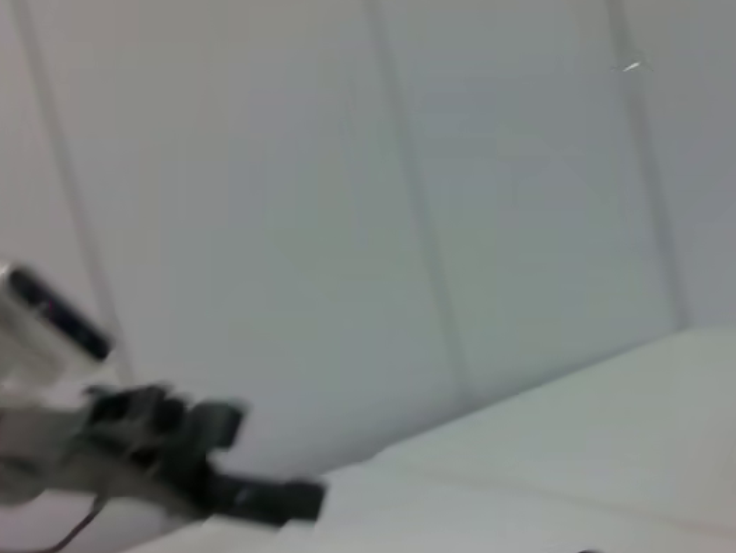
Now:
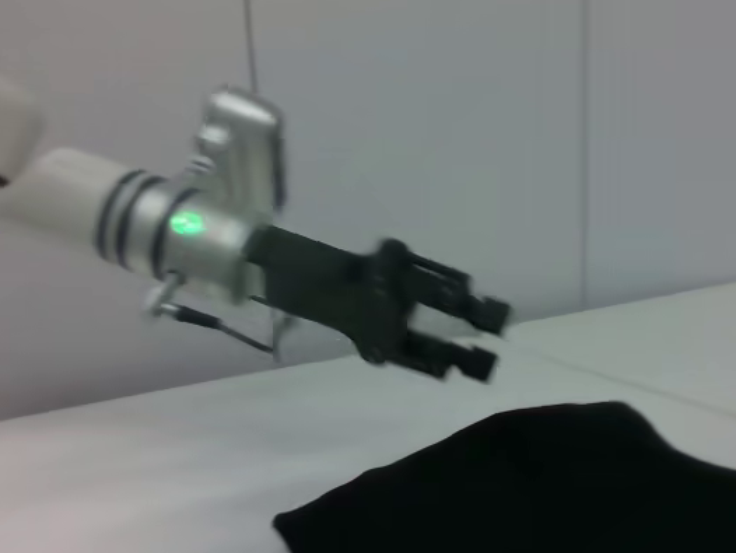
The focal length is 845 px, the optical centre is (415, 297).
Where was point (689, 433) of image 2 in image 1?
[568, 541]
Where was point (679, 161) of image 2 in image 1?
[532, 256]
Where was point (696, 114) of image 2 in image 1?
[539, 210]
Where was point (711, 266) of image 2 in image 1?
[583, 349]
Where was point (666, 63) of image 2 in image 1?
[502, 169]
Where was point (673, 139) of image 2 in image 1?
[523, 237]
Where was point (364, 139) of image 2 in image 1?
[221, 288]
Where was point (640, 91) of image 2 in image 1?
[483, 199]
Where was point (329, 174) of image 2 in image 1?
[190, 329]
